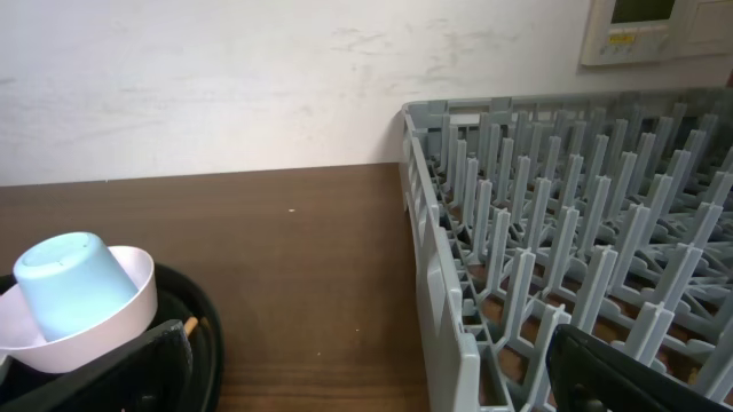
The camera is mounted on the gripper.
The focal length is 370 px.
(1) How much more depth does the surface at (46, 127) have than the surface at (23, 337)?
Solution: 31 cm.
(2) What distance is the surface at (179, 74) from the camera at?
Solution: Estimated at 56 cm.
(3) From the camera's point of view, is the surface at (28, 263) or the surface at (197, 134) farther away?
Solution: Probably the surface at (197, 134).
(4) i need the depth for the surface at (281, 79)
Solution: The depth is 57 cm.
